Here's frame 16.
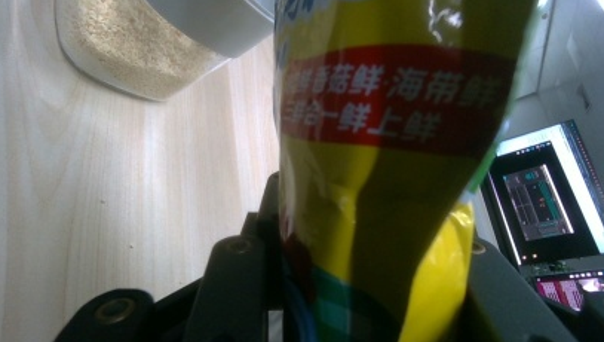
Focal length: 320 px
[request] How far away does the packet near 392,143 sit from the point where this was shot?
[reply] 5.2 cm
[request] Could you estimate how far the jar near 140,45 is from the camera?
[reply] 16.5 cm
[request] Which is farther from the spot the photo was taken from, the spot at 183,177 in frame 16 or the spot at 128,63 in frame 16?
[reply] the spot at 183,177 in frame 16
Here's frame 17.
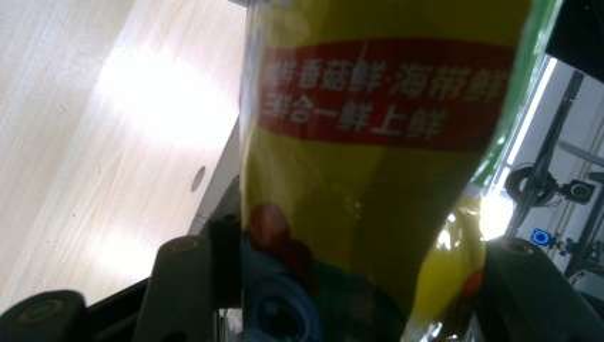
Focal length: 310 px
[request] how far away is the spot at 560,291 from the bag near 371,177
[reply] 4.3 cm
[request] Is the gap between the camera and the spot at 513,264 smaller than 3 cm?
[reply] no
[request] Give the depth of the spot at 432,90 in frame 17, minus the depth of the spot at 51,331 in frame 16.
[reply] -8.5 cm
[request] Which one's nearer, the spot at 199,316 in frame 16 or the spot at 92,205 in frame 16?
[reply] the spot at 199,316 in frame 16
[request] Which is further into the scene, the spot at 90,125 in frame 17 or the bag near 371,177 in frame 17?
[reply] the spot at 90,125 in frame 17
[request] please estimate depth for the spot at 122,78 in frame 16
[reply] 18.1 cm
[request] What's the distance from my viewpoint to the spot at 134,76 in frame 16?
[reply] 18.1 cm
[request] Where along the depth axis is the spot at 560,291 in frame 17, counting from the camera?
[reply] 5.9 cm
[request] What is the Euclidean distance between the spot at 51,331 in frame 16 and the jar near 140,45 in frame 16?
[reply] 13.7 cm
